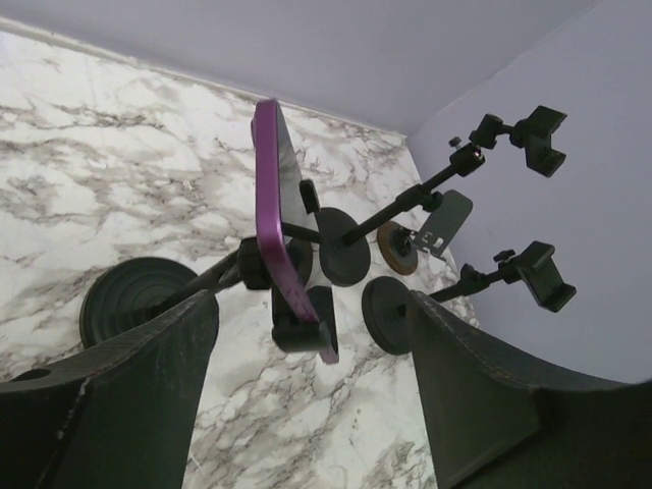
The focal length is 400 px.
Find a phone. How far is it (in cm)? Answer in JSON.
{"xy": [279, 203], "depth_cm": 12.3}
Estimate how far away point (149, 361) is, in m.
0.093
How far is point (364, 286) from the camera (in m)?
0.554
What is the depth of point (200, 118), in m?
0.471
